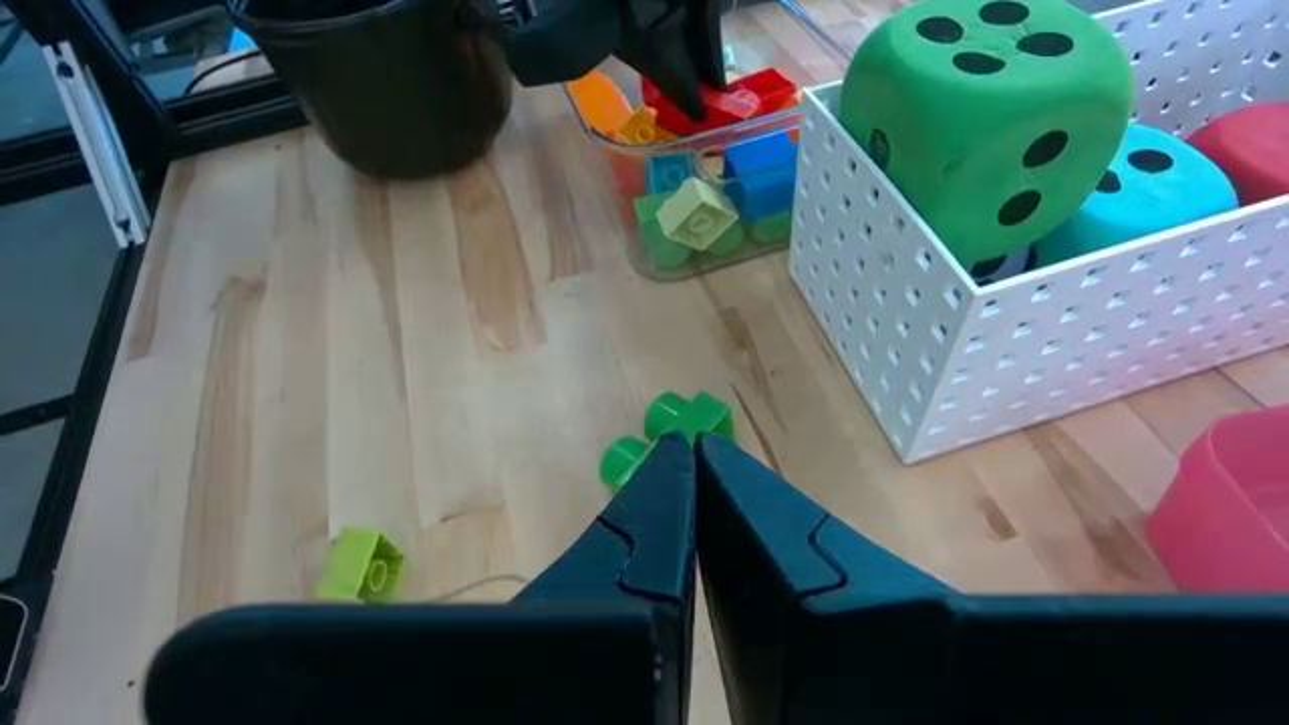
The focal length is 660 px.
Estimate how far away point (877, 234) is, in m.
0.277
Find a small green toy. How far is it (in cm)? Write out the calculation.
Location: (365, 556)
Edge pixels: (326, 560), (399, 574)
Span in pixels = √((399 − 326)² + (574 − 560)²) = 74 px
True span ≈ 3.4 cm
Depth = focal length × true span / span in pixels = 660 × 3.4 / 74 = 30.3 cm
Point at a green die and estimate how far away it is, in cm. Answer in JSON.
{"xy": [987, 89], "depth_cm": 22.0}
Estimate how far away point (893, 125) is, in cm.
25.0
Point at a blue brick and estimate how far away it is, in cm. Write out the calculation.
Location: (758, 160)
Edge pixels: (761, 137), (761, 216)
Span in pixels = 216 − 137 = 79 px
True span ≈ 4.4 cm
Depth = focal length × true span / span in pixels = 660 × 4.4 / 79 = 36.8 cm
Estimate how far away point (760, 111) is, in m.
0.410
